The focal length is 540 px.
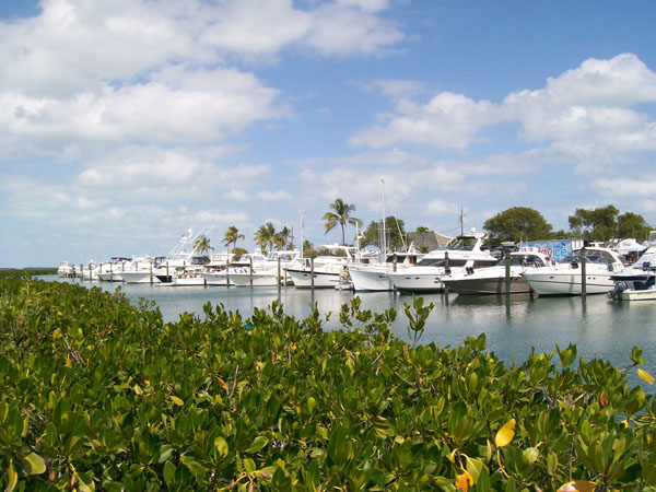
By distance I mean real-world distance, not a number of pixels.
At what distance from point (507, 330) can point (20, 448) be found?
22861 millimetres

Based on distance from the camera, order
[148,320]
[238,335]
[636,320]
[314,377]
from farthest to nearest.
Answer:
[636,320] → [148,320] → [238,335] → [314,377]

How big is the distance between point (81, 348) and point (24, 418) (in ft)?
8.62

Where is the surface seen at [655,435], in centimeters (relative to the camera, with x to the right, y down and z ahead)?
(150, 87, 247)

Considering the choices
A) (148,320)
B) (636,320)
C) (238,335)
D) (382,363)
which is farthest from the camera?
(636,320)

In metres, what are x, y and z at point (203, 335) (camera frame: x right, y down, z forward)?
(-1.26, 0.91, 5.50)

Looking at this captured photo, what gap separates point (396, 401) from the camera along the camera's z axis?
2805mm

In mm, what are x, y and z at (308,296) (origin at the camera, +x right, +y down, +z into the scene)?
(-1704, 4527, 48125)

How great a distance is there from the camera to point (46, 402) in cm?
290

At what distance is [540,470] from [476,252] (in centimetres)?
4259

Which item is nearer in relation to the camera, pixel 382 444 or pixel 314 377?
pixel 382 444

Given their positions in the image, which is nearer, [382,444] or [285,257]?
[382,444]

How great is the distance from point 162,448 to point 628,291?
110 feet

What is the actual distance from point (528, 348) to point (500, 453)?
57.7ft

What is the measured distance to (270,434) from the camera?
2564 mm

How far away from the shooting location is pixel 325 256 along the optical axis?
2422 inches

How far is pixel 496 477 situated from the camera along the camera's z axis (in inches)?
84.6

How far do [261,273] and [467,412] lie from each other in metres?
61.8

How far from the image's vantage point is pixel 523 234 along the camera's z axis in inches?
3022

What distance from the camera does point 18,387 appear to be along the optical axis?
322 cm

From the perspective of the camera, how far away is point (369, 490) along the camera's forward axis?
6.94ft

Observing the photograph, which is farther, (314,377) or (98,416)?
(314,377)

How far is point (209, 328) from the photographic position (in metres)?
5.81
